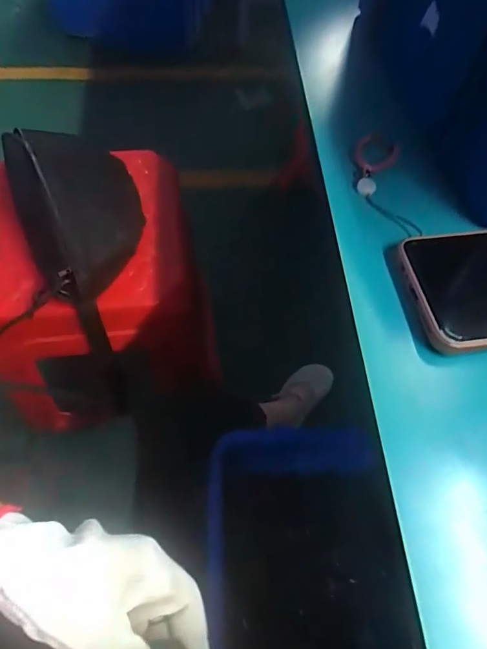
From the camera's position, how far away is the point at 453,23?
34.2 centimetres

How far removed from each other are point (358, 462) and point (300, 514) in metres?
0.126

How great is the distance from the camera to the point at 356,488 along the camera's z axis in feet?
2.399

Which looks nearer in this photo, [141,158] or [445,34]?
[445,34]

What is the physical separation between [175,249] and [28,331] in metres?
0.219

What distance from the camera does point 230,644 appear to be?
2.046 feet

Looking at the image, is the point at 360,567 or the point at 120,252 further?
the point at 360,567

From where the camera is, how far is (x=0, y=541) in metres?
0.255

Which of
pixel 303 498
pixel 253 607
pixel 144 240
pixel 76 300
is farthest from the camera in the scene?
pixel 303 498

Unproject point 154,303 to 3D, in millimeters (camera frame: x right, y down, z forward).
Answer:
(-112, -27, 580)

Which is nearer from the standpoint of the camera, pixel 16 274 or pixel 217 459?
pixel 16 274

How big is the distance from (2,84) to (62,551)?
1945mm

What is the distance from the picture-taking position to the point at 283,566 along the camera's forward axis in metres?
0.696

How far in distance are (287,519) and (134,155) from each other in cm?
62.3

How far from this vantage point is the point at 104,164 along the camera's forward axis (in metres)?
0.607

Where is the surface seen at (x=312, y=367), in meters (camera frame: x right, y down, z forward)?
(0.156, 0.098, 1.044)

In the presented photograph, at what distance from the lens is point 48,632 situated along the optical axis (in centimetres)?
24.0

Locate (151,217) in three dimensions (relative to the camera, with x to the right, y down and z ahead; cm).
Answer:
(-12.3, -14.3, 61.5)

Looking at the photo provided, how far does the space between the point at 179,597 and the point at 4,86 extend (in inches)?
79.13

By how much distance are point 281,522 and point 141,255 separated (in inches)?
18.44

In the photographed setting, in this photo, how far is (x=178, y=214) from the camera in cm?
68.9

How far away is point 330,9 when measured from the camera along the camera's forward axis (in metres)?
0.825

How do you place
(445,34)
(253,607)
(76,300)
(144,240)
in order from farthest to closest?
(253,607) → (144,240) → (76,300) → (445,34)
